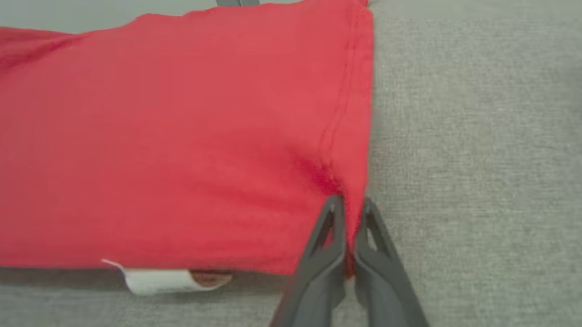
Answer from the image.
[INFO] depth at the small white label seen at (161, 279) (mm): 131
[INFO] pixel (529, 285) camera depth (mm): 105
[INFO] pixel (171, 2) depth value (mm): 660
